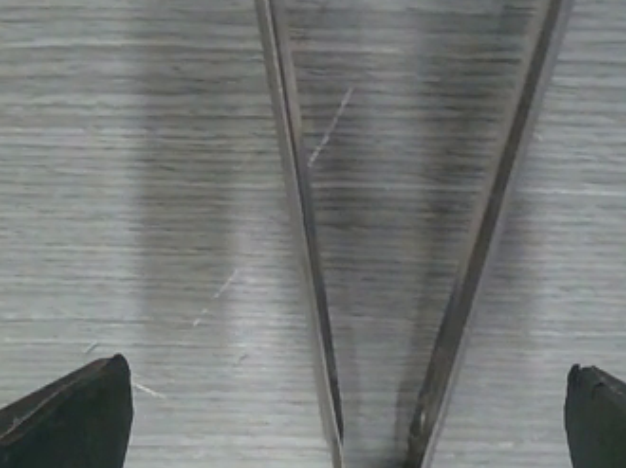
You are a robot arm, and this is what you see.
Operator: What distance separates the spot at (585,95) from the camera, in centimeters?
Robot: 17.7 cm, roughly.
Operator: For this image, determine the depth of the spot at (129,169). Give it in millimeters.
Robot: Roughly 186 mm from the viewpoint.
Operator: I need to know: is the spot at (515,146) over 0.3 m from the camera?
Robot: no
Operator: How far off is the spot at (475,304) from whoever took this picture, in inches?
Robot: 7.4 in or so.
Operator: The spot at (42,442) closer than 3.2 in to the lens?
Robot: no
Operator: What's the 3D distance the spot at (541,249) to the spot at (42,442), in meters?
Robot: Around 0.127 m, point to point.
